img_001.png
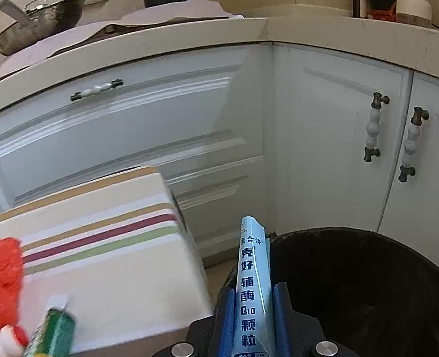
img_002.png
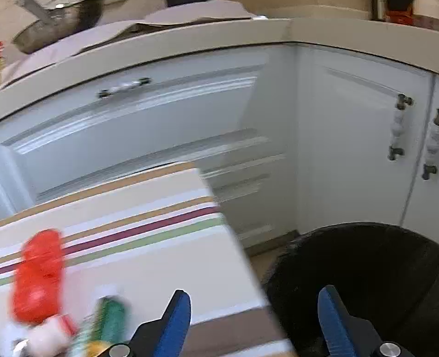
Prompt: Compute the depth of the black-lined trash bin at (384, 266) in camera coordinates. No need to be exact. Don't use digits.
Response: Twelve inches

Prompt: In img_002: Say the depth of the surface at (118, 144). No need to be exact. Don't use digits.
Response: Twenty-five inches

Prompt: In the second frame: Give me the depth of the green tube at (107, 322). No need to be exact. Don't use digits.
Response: Six inches

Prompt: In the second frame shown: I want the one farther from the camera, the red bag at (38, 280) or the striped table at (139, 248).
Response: The striped table

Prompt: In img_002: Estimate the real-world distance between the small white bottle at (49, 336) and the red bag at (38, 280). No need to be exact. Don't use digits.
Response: Two inches

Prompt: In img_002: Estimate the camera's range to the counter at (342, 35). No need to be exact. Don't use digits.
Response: Eighteen inches

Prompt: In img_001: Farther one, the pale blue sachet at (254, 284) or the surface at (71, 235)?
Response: The surface at (71, 235)

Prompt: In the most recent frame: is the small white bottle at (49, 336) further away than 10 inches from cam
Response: Nope

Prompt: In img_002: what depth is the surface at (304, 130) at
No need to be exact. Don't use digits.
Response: Twenty-nine inches

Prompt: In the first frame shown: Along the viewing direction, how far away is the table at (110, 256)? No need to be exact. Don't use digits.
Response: Nine inches

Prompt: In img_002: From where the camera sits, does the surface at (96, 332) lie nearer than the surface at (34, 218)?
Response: Yep

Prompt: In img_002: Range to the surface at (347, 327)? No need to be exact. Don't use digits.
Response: Three inches

